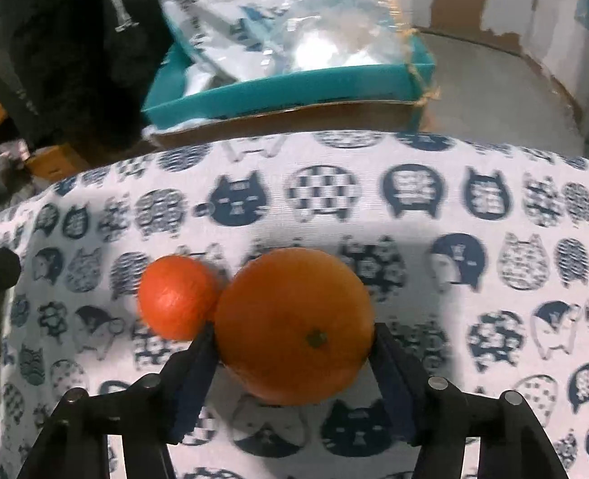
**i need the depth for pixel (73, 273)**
16.9 cm

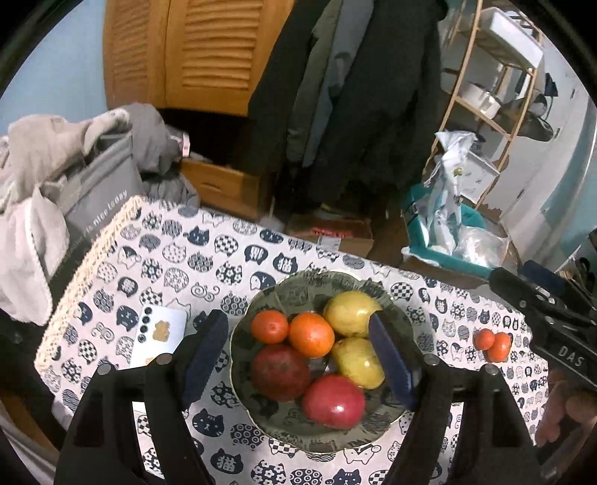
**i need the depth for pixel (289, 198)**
82.0 cm

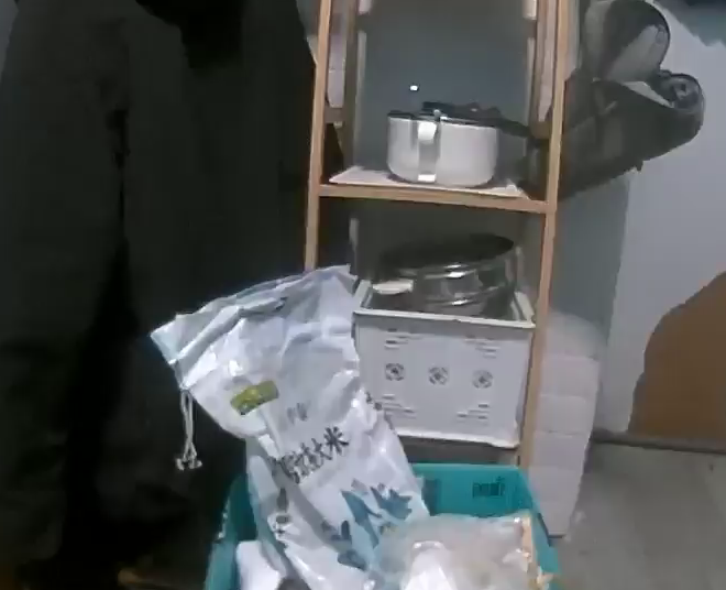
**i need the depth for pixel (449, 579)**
61.4 cm

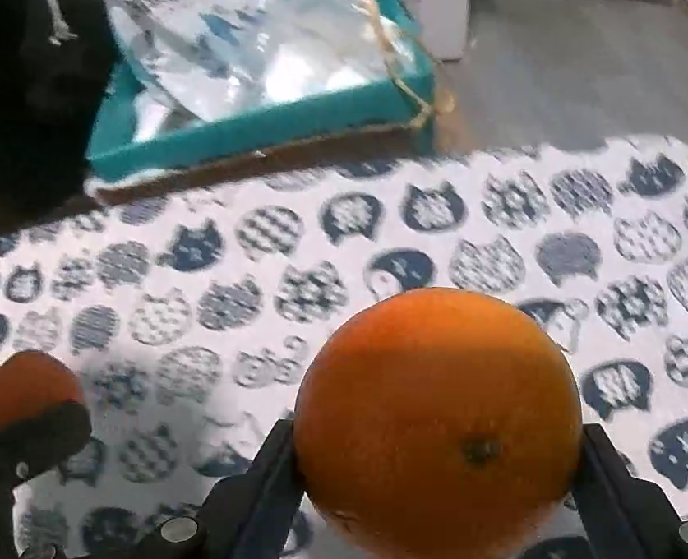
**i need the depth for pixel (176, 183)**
49.3 cm

